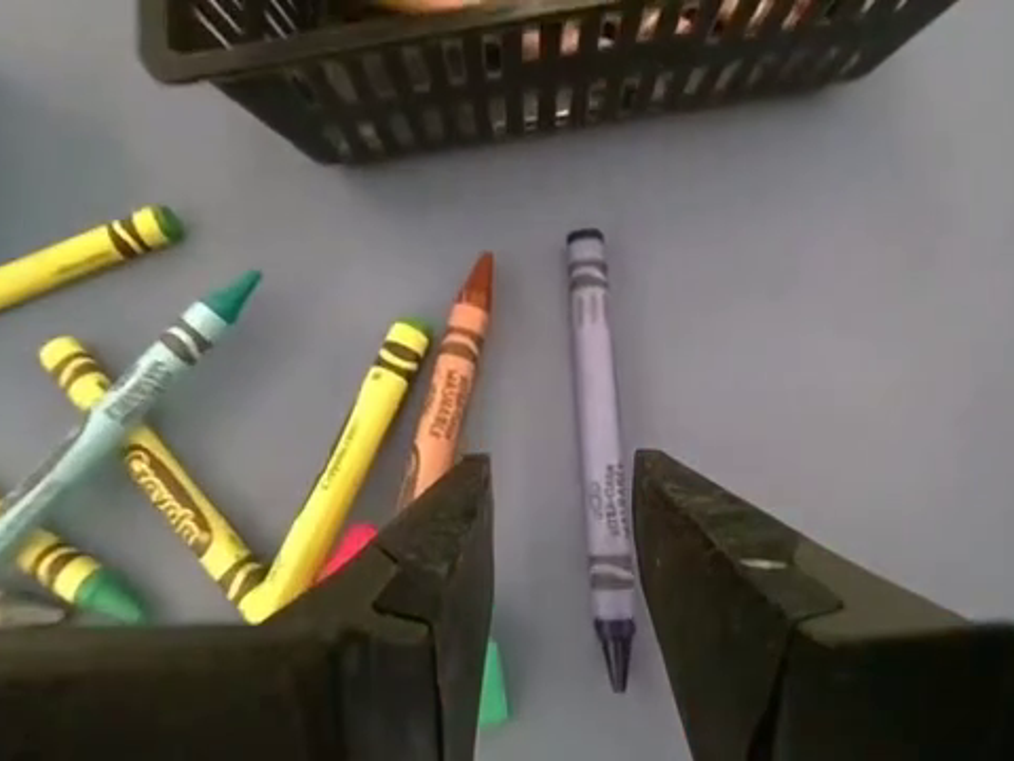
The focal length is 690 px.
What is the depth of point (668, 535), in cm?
8.7
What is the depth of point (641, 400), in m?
0.144
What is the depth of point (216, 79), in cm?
11.2
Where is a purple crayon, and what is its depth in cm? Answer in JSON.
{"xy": [588, 271], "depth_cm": 14.7}
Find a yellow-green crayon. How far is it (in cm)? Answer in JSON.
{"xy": [174, 495], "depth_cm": 14.0}
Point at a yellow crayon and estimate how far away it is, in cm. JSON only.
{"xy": [307, 548], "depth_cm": 13.0}
